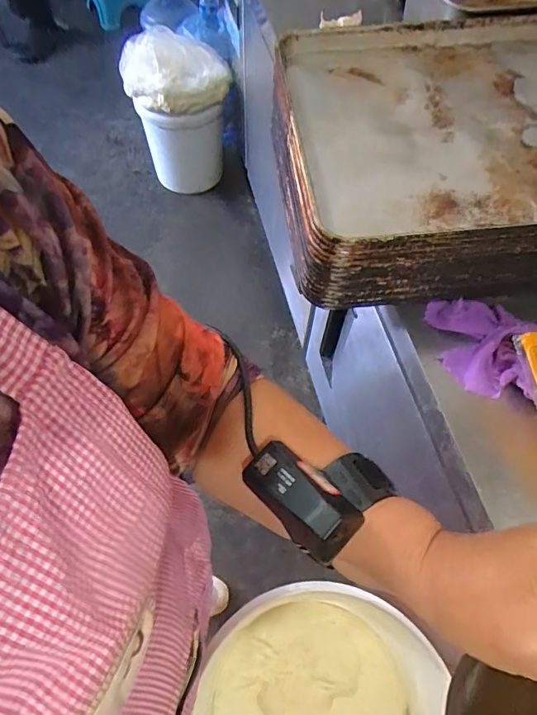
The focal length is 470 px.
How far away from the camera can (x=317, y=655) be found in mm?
671

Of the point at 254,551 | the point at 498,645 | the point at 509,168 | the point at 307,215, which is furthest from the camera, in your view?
the point at 254,551

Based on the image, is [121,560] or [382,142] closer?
[121,560]

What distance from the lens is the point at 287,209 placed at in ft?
2.175

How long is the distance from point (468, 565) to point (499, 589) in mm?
17

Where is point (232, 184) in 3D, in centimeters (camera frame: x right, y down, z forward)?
(-12.9, -62.4, 168.3)

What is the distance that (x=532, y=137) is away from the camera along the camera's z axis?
0.629 m

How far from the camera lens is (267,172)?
1409 mm

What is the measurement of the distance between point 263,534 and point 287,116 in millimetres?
1014

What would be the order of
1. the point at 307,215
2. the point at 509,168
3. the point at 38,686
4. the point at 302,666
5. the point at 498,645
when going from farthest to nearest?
the point at 302,666 > the point at 509,168 > the point at 307,215 > the point at 498,645 > the point at 38,686

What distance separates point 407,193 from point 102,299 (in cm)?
45.1

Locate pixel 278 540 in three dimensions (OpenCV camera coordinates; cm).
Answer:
(2.7, 48.4, 123.5)

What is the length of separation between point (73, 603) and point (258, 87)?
4.192 feet

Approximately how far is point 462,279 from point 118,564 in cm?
52.5

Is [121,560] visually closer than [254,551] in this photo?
Yes

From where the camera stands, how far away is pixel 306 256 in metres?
0.572

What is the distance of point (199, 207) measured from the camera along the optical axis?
1.790 meters

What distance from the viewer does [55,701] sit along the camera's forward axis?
0.636 feet

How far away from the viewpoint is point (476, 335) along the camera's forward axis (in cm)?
61.0

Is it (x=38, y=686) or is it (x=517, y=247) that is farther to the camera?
(x=517, y=247)

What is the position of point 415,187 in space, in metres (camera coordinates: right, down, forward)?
(0.182, -0.211, 0.580)

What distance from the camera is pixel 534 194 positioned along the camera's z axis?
0.592 metres

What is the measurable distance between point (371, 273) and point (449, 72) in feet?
1.321
